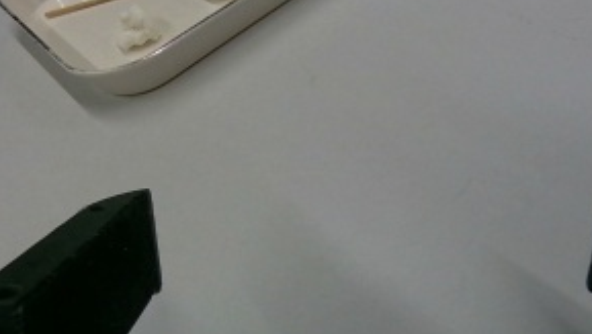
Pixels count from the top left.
quick check: the spot at pixel (x=384, y=255) or the spot at pixel (x=85, y=140) closer to cam?
Answer:
The spot at pixel (x=384, y=255) is nearer.
what is distance between the spot at pixel (x=550, y=234) and the spot at pixel (x=93, y=187)
Answer:
The distance is about 15.2 cm.
Tell me the distance from the viewpoint to the spot at pixel (x=39, y=107).
Answer:
Looks like 20.9 cm.
Depth difference? the spot at pixel (x=93, y=187) vs. the spot at pixel (x=550, y=234).
Answer:
The spot at pixel (x=93, y=187) is 5.2 cm farther back.
Is the spot at pixel (x=214, y=275) in front of the spot at pixel (x=62, y=103), as seen from the camera?
Answer:
yes
How far does the spot at pixel (x=214, y=275) sit from the spot at pixel (x=39, y=107)?
Answer:
It comes to 13.3 cm.
